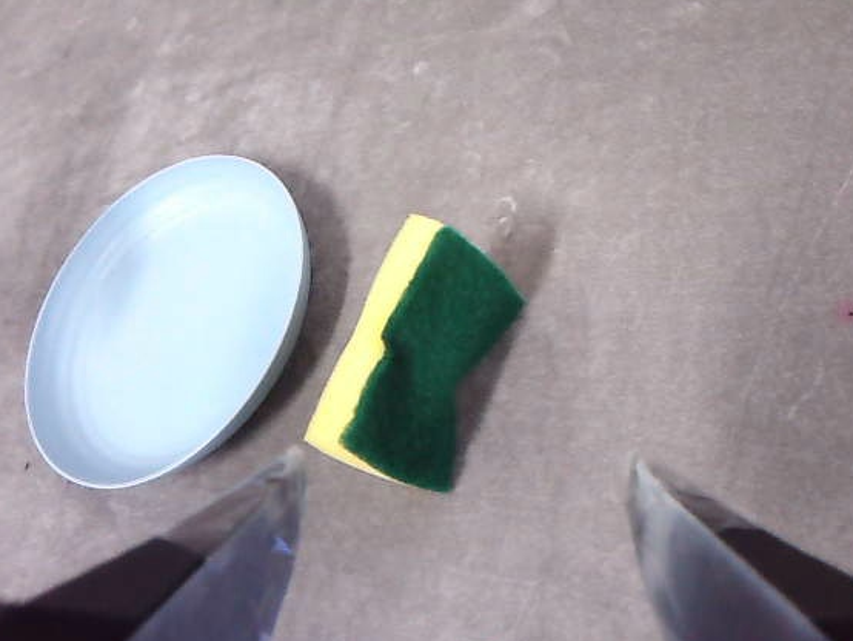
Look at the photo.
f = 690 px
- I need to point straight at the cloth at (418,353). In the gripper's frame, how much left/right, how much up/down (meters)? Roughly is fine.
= left: 0.02 and down: 0.04
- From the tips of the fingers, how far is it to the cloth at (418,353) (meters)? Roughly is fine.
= 0.15
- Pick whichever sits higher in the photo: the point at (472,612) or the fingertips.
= the fingertips
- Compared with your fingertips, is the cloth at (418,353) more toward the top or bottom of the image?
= top
